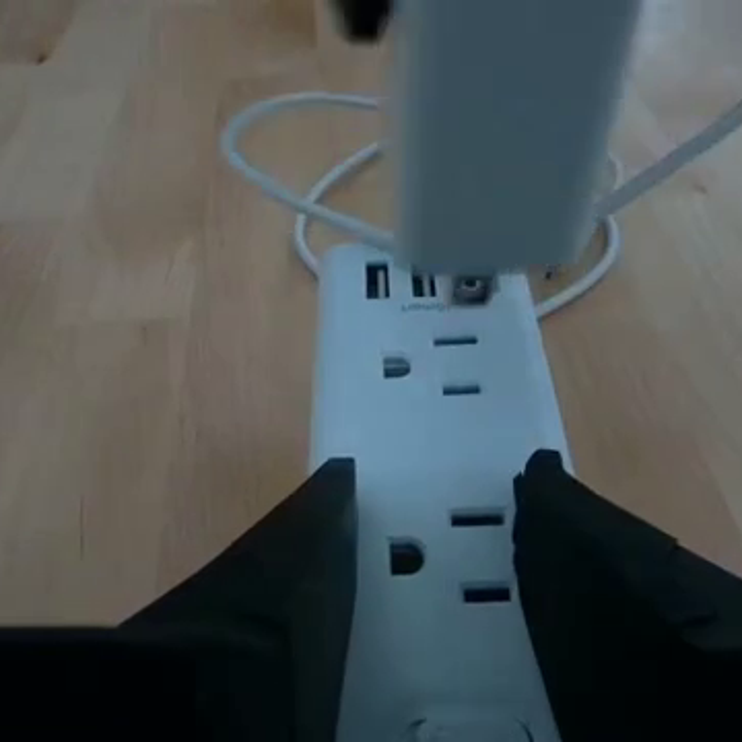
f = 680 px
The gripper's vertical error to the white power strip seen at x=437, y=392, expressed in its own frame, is 1 centimeter up.
